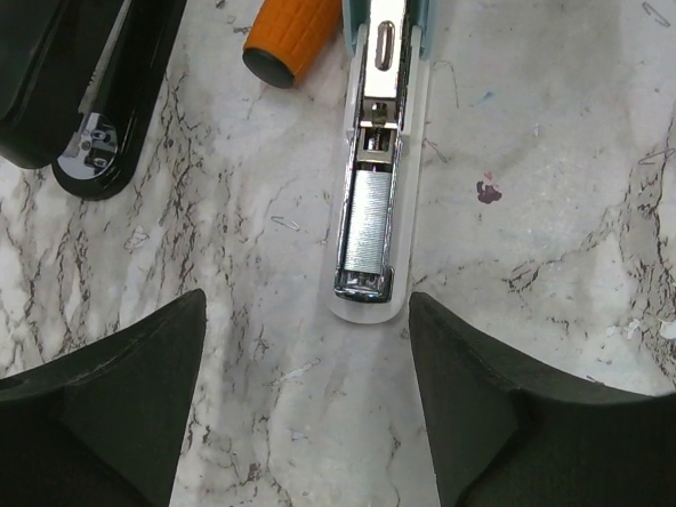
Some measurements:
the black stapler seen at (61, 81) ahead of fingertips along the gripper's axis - 5.6 centimeters
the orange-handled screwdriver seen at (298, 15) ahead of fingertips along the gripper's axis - 8.3 centimeters
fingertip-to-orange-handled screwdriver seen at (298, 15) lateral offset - left by 0.3 centimeters
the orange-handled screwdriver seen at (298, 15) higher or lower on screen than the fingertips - higher
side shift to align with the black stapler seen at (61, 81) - left by 8.2 centimeters
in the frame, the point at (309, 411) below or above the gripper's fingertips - below
